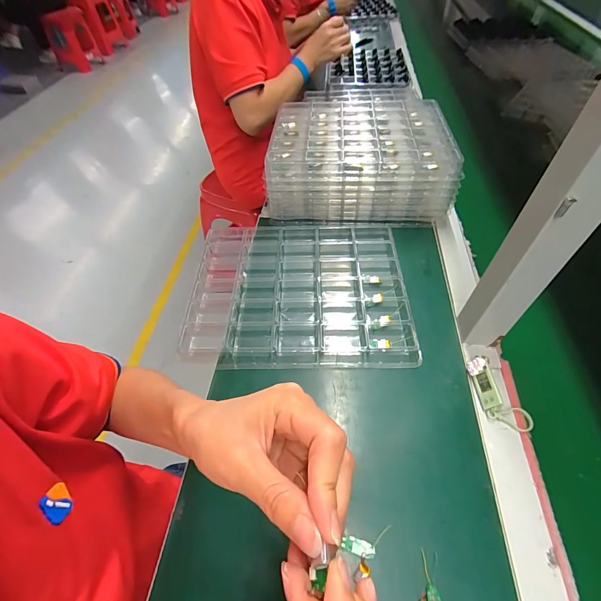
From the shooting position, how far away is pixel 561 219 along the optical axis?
0.880 ft

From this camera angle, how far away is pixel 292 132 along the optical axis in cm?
58.1

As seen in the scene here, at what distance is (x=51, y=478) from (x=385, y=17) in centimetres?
171.5

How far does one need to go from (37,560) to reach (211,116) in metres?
0.896

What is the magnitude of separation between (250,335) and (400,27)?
4.704 feet

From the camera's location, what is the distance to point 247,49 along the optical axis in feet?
2.317

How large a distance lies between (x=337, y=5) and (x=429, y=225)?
114.1 cm

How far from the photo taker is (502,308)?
36.4cm

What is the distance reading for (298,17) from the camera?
1145mm

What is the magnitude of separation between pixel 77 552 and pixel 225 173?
3.105ft

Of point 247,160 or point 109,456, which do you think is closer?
point 109,456

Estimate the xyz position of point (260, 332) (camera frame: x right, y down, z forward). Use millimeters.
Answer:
(-52, 42, 440)

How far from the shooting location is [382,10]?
52.55 inches

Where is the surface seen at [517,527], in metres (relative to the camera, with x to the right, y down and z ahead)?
(0.196, 0.205, 0.302)

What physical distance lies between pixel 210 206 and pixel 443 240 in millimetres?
867

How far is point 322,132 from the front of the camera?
593mm

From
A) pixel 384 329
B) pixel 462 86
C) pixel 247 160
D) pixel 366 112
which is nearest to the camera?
pixel 384 329

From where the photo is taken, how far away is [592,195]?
0.818 feet

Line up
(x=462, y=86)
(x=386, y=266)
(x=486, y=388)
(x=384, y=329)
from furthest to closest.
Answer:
(x=462, y=86) > (x=386, y=266) > (x=384, y=329) > (x=486, y=388)

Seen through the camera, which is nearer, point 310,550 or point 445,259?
point 310,550

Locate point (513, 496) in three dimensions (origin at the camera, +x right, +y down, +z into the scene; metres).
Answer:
(0.202, 0.186, 0.317)

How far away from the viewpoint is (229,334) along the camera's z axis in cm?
42.9
